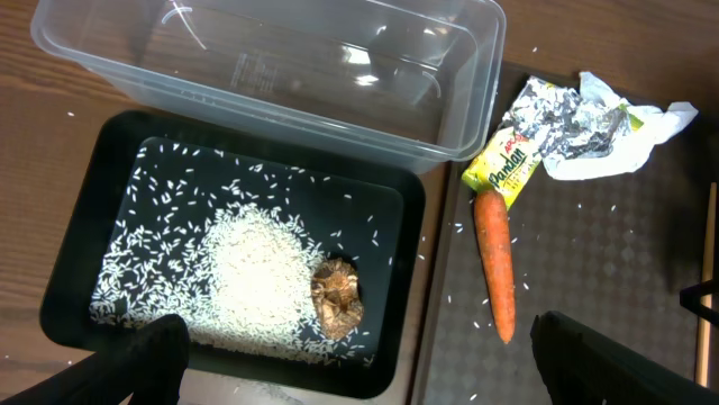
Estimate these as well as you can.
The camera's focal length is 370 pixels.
How far is point (567, 26) from where the picture was taken in meters?
Answer:
0.393
From the camera, how far is the black tray at (385, 318) in meters?
Answer:
0.320
How far is it from the black tray at (385, 318) over to point (404, 334) in meters?
Answer:
0.023
Under 0.6 m from the camera, point (327, 134)?
Answer:
yes
Tell me the distance between point (412, 281) and point (682, 353). (Unit: meters)
Answer:
0.271
